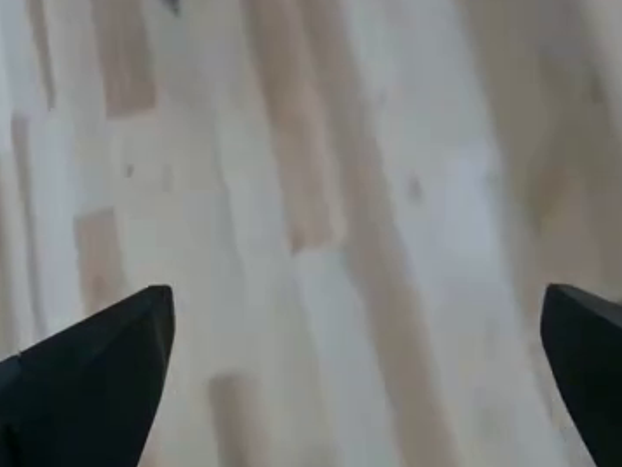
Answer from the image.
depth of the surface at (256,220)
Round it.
45 centimetres
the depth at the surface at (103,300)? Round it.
46 centimetres
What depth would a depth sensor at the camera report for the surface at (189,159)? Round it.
47 centimetres
